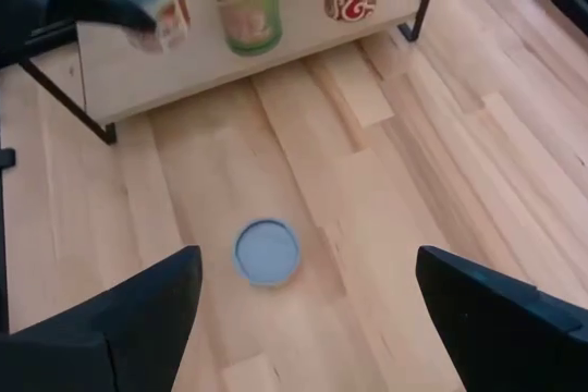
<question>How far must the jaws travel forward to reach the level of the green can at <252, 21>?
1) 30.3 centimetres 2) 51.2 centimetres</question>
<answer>1) 30.3 centimetres</answer>
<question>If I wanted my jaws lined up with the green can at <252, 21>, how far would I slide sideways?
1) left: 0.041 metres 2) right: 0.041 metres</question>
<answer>1) left: 0.041 metres</answer>
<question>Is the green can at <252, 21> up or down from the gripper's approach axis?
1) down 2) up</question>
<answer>2) up</answer>
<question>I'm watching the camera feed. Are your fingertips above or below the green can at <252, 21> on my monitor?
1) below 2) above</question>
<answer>1) below</answer>
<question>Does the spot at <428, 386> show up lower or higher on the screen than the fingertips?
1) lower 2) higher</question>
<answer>1) lower</answer>
